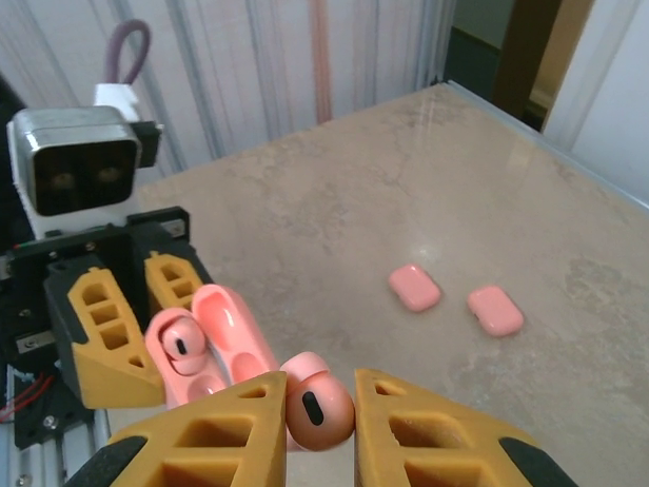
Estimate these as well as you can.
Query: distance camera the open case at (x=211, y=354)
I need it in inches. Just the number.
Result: 6.8
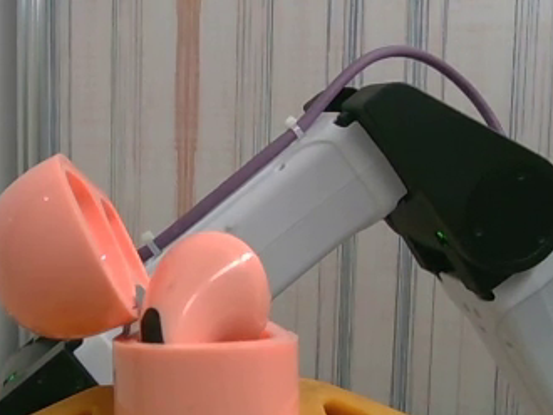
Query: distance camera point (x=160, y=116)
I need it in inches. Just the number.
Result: 35.4
